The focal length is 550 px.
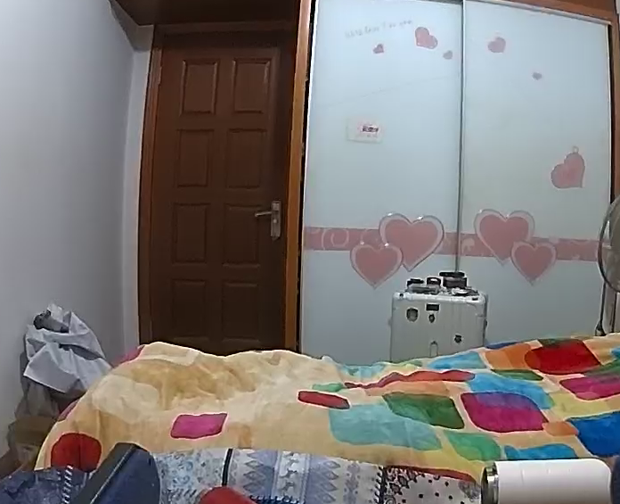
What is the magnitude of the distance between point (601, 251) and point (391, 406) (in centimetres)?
132.3

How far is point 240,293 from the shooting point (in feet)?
9.973

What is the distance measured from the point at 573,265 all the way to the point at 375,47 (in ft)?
4.492

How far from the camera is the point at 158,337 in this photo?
3070mm

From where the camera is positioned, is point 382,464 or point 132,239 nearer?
point 382,464

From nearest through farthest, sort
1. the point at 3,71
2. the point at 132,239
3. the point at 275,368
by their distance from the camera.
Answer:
the point at 275,368 < the point at 3,71 < the point at 132,239

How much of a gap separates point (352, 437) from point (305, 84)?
1.869 metres

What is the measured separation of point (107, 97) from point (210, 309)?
129.5cm

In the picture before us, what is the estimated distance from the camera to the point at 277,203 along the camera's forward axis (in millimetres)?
3016

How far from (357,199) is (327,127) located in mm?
352

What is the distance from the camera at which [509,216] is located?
2.366 meters

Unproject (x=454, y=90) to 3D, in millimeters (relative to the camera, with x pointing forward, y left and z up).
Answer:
(2369, -643, 746)

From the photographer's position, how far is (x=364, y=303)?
7.923 ft

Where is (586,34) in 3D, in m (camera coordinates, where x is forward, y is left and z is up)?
(2.319, -1.329, 1.114)

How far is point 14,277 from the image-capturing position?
1.805 metres

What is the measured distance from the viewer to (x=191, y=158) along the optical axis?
9.960ft

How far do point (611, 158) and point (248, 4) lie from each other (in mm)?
2018

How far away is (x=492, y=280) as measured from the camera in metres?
2.374

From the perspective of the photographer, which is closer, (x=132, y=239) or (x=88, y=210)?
(x=88, y=210)

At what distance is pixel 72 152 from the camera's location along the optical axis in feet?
7.546

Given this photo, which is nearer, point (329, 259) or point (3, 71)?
point (3, 71)

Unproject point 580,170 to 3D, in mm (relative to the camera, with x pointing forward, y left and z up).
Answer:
(2344, -1261, 403)

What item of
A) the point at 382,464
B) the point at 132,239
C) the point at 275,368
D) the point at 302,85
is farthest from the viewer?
the point at 132,239
